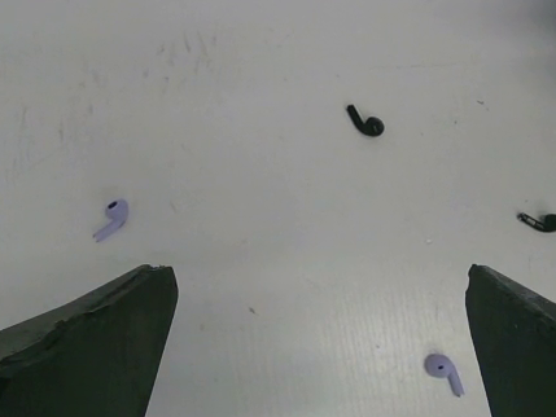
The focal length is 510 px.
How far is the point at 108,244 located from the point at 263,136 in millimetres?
133

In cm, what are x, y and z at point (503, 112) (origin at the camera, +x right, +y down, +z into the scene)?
(17.7, -7.6, 38.7)

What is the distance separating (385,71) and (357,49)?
28mm

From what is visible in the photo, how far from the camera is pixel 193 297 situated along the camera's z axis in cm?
34.9

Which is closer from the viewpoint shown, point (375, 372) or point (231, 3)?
point (375, 372)

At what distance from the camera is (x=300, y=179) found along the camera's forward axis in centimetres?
37.0

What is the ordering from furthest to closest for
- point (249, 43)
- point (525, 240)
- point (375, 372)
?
point (249, 43), point (525, 240), point (375, 372)

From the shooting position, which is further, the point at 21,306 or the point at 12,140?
the point at 12,140

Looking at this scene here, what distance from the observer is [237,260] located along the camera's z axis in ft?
1.167

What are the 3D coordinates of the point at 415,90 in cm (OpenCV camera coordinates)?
(10.7, -9.2, 38.9)

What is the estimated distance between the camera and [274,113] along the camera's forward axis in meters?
0.381

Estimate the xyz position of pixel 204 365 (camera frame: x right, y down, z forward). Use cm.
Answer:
(-4.9, 10.4, 33.9)

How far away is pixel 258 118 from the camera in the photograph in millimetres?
380

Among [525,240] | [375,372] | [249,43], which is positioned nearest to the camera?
[375,372]

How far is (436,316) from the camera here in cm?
35.0

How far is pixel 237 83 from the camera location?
1.267ft

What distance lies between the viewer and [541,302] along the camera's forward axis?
4.20 inches

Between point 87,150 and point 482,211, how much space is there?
291 millimetres

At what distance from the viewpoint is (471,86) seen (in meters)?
0.392

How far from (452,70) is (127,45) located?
25.1 centimetres

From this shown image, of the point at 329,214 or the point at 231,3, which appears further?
the point at 231,3

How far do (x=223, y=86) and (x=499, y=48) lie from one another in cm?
22.4

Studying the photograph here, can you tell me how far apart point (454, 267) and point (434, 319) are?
0.132ft
